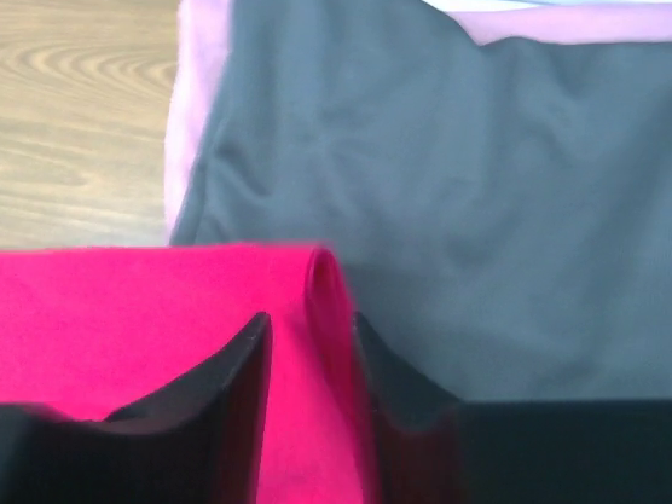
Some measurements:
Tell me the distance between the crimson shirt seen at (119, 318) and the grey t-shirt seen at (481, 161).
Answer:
roughly 18.3 cm
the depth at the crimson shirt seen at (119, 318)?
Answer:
22.6 cm from the camera.
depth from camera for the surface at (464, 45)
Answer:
It's roughly 20.3 cm from the lens.
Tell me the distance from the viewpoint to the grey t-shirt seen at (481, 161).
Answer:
Looks like 20.5 cm.
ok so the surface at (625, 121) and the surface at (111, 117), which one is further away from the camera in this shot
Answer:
The surface at (111, 117) lies farther out.
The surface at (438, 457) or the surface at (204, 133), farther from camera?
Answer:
The surface at (204, 133).
